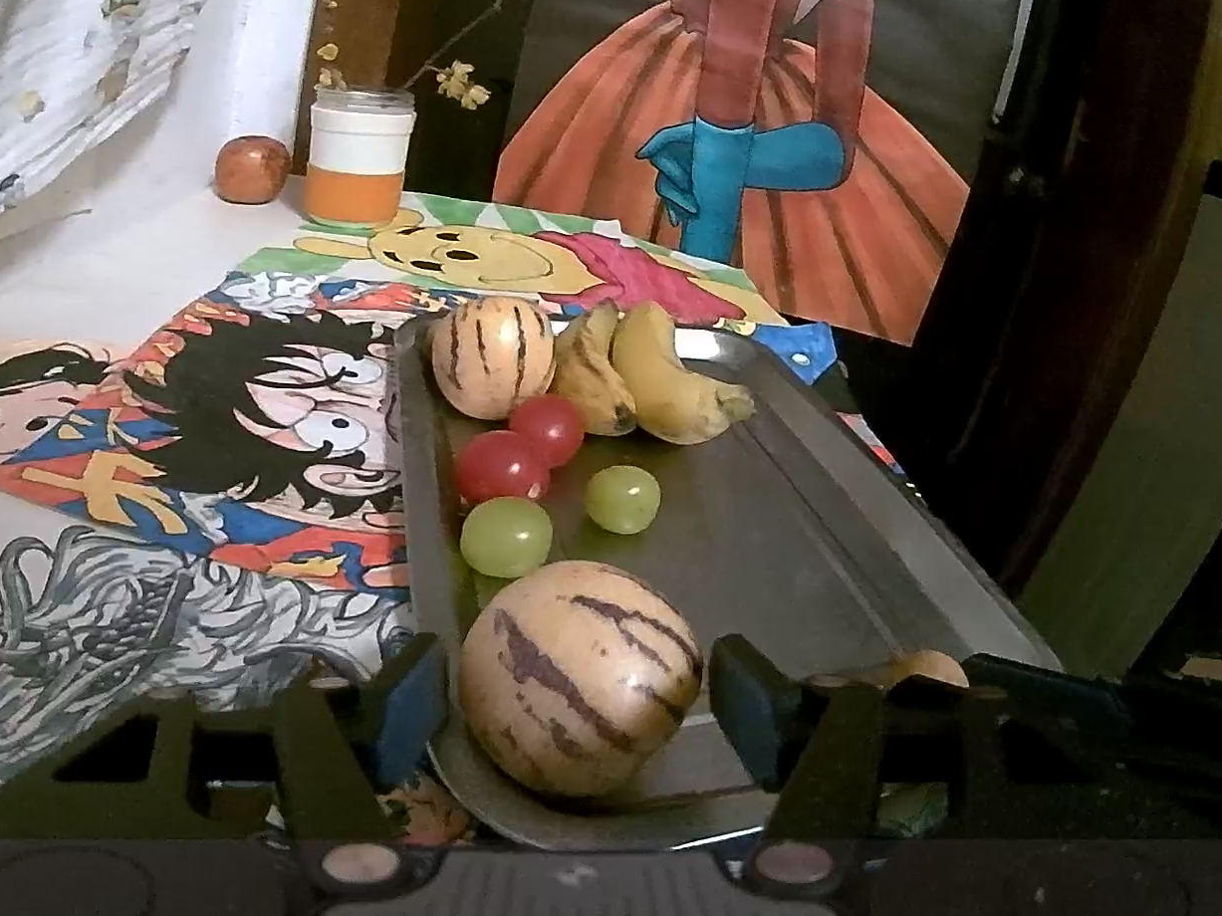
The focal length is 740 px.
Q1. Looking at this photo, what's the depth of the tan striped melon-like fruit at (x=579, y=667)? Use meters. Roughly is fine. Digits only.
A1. 0.13

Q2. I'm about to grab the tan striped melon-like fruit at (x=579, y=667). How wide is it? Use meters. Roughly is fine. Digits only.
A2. 0.05

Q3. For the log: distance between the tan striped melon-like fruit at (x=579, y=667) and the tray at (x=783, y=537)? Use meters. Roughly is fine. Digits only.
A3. 0.16

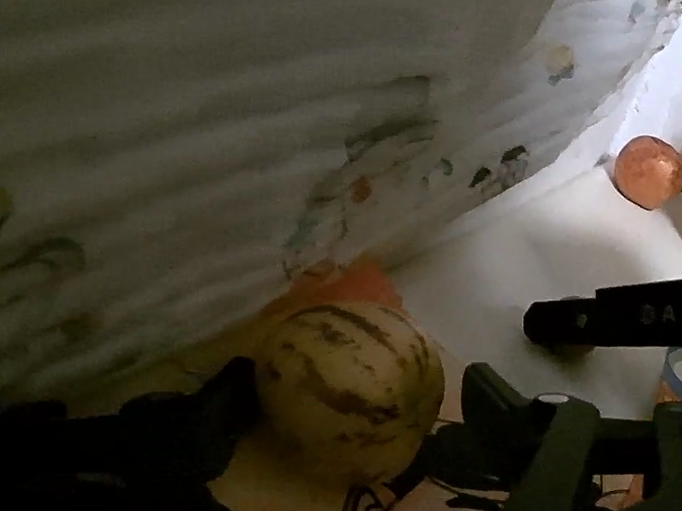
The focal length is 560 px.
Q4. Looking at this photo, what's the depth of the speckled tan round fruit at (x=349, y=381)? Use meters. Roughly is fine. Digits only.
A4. 0.13

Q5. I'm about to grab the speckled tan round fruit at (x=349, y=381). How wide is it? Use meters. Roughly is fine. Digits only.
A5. 0.05

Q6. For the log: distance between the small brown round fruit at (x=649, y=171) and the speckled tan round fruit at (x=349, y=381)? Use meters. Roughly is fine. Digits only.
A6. 0.38

